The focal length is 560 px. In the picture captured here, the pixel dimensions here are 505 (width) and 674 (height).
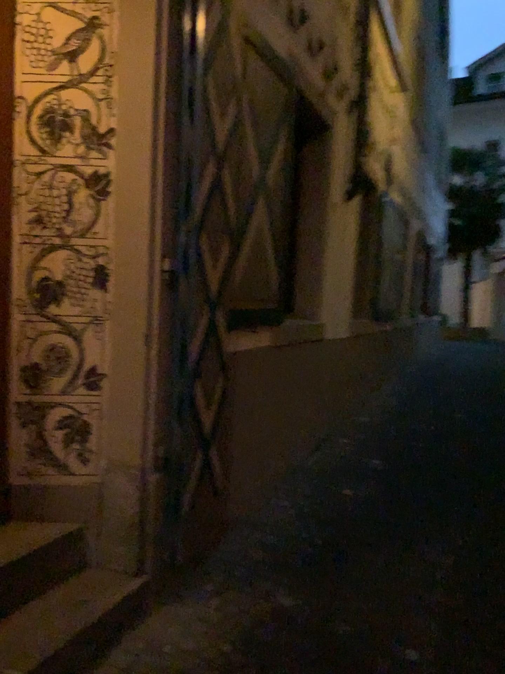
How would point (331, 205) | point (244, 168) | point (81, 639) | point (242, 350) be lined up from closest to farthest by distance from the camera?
point (81, 639), point (244, 168), point (242, 350), point (331, 205)

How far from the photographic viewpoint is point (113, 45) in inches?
84.6

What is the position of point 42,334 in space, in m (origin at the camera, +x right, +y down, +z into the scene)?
(-0.84, 0.02, 2.23)

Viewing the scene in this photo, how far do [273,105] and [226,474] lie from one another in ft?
6.55

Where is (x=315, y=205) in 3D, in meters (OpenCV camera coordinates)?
(0.51, -0.99, 4.43)

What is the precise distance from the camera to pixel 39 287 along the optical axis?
7.29 feet

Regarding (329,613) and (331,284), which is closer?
(329,613)

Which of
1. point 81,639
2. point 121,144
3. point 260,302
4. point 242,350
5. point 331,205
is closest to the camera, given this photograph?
point 81,639

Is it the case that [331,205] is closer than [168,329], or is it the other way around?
[168,329]

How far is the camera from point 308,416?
13.9 ft

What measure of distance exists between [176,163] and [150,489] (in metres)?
1.31

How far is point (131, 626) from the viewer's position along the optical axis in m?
2.09

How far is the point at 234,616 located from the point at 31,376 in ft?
4.12

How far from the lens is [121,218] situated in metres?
2.17

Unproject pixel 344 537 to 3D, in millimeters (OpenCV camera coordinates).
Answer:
(502, 1117, 3000)

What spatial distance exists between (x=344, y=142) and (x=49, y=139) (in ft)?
9.50

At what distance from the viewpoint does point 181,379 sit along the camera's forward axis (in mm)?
2268

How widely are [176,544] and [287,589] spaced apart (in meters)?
0.56

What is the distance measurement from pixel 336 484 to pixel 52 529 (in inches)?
82.0

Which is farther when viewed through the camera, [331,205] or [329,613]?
[331,205]

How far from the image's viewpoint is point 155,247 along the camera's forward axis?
2176 millimetres

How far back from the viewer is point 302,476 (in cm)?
384

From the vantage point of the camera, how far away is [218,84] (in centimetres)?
225
